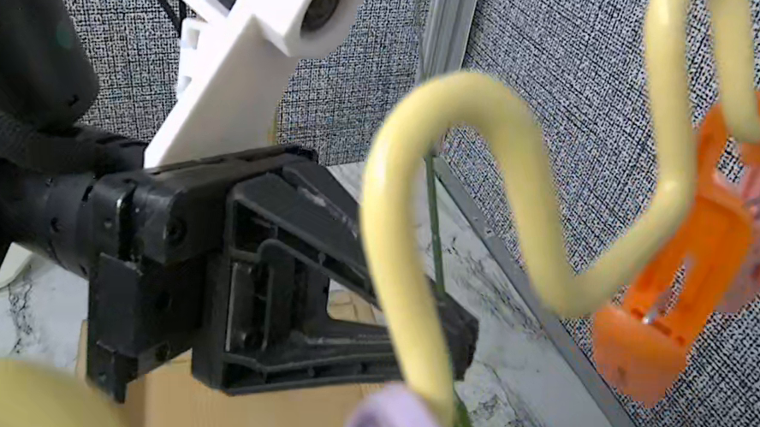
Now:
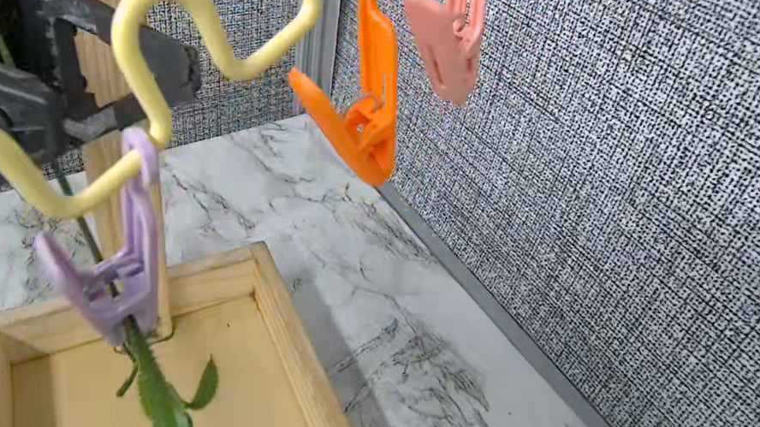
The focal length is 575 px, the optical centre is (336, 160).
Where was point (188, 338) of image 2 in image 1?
hidden
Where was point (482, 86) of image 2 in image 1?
[619, 154]
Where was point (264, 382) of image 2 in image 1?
out of view
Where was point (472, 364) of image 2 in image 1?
out of view
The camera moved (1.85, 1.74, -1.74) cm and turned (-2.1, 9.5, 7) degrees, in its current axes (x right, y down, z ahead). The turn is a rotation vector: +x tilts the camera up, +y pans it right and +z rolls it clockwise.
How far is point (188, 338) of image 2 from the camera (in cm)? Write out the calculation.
Match in image 1: hidden, so can't triangulate
Estimated depth ≈ 51.4 cm
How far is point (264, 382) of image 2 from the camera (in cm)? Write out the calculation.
Match in image 1: out of view, so can't triangulate
Estimated depth ≈ 48.5 cm
